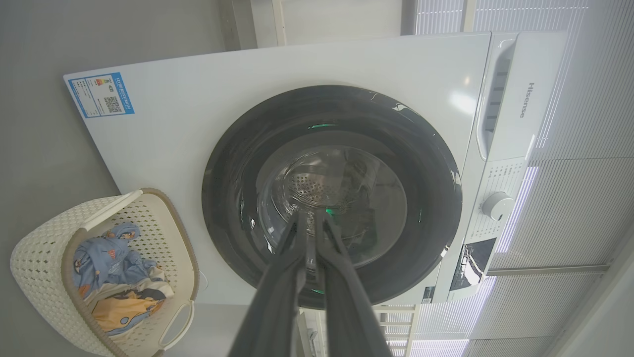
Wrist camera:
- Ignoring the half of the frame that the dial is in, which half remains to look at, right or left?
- left
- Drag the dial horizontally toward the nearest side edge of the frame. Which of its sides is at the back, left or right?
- left
